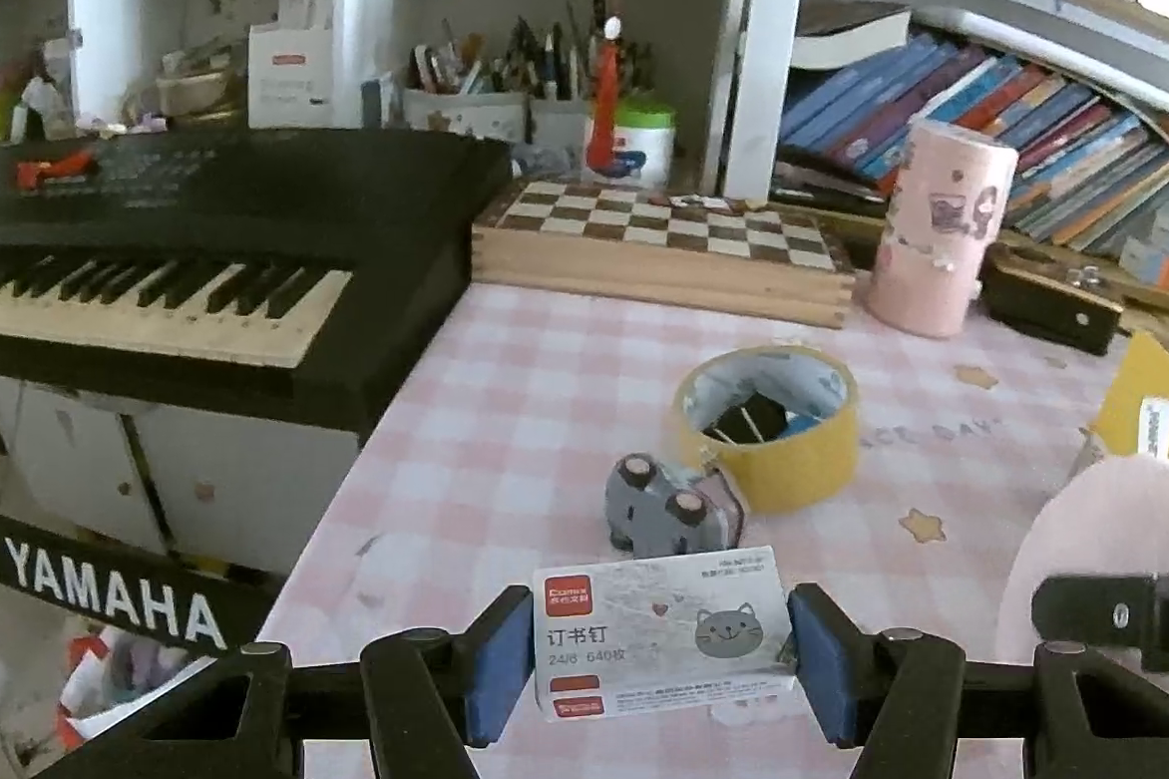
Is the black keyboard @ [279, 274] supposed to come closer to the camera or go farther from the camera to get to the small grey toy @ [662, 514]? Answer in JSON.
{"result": "closer"}
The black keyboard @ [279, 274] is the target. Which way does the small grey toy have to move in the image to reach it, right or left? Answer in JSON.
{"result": "left"}
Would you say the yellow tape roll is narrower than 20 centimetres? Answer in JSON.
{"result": true}
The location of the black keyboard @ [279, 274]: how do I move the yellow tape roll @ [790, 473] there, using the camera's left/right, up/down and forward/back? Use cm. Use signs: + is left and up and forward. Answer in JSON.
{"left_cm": 34.3, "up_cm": 13.2, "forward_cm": 14.5}
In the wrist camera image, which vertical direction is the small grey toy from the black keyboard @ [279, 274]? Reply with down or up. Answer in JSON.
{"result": "down"}
